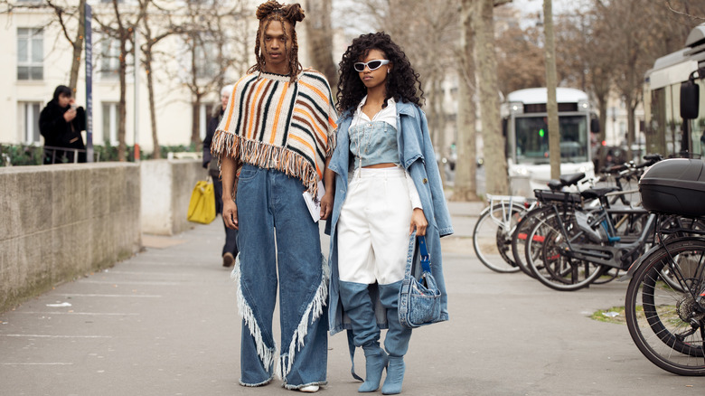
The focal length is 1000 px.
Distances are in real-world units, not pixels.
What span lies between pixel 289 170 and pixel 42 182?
12.7ft

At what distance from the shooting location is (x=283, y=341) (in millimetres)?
5441

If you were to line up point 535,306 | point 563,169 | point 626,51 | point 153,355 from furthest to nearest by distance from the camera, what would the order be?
1. point 626,51
2. point 563,169
3. point 535,306
4. point 153,355

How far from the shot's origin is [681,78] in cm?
1307

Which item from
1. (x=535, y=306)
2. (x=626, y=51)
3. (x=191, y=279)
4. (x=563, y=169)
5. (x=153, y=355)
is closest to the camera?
(x=153, y=355)

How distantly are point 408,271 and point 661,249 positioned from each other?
5.17ft

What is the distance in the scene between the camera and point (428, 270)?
5.25m

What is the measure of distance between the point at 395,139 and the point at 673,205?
5.50 feet

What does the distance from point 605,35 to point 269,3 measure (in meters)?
36.2

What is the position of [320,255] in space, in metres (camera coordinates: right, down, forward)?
(-0.18, 0.31, 5.49)

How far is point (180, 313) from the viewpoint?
8.12m

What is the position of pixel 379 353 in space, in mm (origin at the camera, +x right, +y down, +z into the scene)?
(142, 825, 5348)

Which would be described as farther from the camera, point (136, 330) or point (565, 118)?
point (565, 118)

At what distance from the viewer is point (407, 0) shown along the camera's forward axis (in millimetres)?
36625

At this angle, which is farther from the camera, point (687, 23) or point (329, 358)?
point (687, 23)

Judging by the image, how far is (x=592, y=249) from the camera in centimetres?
915

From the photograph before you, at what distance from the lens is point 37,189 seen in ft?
27.4

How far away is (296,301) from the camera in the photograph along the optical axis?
213 inches

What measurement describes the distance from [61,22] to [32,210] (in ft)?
23.8

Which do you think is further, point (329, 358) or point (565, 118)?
point (565, 118)

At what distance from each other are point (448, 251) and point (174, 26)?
8.37 metres

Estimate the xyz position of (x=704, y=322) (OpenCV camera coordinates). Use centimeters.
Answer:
(197, 70, 562)

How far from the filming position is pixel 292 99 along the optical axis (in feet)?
17.8
